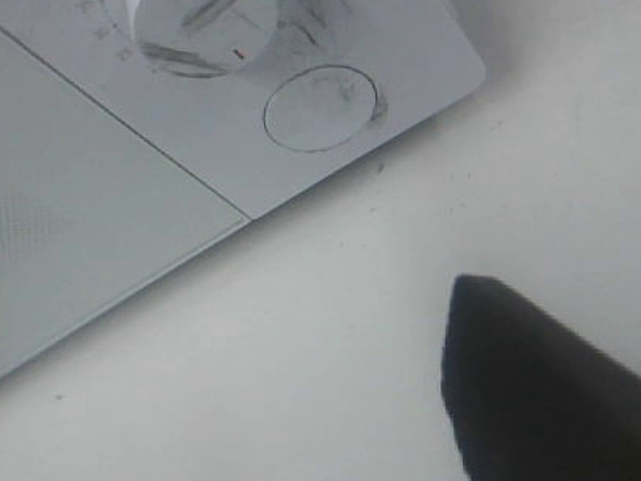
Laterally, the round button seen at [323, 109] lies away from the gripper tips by 1.4 in to the right.
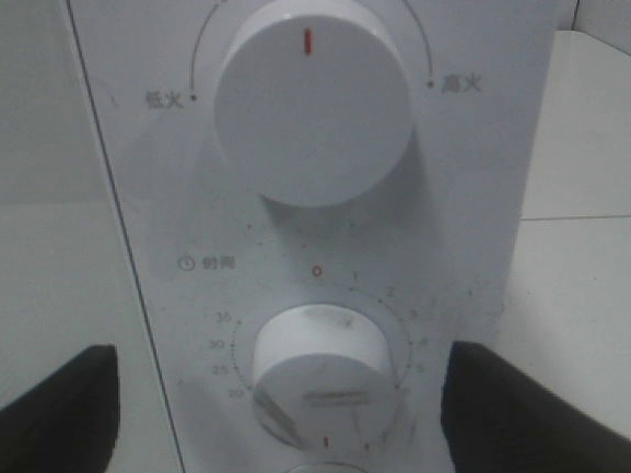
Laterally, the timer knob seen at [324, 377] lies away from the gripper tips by 0.4 in to the right.
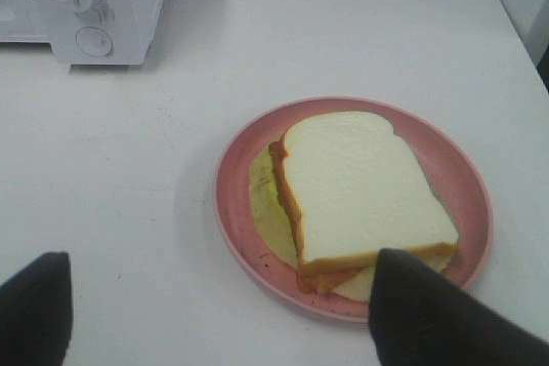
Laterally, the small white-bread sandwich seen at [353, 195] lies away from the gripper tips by 4.0 in to the right.
